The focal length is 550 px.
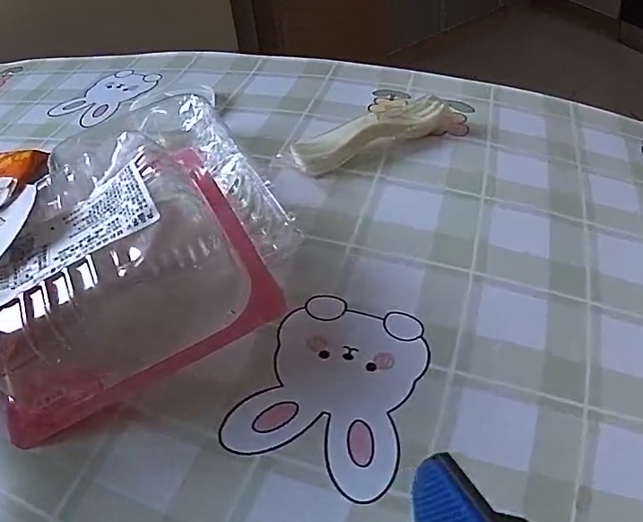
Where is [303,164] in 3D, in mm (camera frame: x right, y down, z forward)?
(-10, -58, 331)

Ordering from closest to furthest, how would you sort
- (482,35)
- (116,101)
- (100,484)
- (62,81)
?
(100,484), (116,101), (62,81), (482,35)

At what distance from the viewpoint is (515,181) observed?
0.330 metres

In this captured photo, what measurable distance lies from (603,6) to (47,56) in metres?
1.874

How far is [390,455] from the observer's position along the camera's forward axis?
0.688ft

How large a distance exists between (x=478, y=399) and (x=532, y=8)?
6.808 ft

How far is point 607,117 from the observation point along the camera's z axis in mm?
391

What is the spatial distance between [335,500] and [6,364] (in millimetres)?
139

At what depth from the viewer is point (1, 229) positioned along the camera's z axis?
0.218 metres

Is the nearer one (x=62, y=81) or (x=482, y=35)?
(x=62, y=81)

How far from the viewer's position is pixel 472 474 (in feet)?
0.665

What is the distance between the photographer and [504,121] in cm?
38.1

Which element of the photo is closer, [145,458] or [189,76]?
[145,458]

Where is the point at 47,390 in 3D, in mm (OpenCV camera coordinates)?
(-114, 54, 207)

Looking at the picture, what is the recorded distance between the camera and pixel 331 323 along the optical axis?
25.7 centimetres

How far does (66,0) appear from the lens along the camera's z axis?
0.681m

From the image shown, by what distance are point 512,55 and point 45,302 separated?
1689 mm

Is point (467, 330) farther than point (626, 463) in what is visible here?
Yes

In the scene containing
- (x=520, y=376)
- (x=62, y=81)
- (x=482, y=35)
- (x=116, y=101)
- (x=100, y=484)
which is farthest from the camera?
(x=482, y=35)

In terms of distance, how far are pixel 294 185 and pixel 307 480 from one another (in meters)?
0.183

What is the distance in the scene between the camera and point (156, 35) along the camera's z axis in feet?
2.690

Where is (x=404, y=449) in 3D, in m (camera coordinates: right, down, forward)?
(0.036, 0.074, 0.211)

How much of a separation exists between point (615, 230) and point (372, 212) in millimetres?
151
